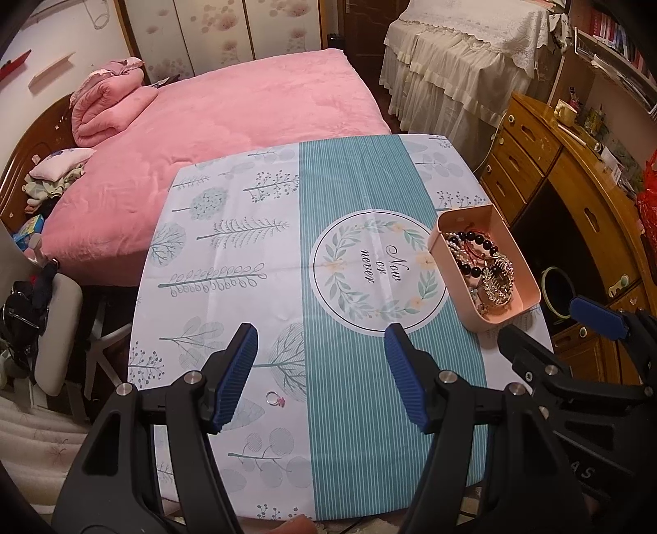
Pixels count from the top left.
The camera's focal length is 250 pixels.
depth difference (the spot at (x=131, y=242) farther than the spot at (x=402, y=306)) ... 12.2 in
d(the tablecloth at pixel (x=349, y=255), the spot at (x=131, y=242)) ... 27.2 in
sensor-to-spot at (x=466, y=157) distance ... 43.7 in
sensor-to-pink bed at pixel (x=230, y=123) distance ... 33.2 in
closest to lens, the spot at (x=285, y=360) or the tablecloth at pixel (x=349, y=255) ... the spot at (x=285, y=360)
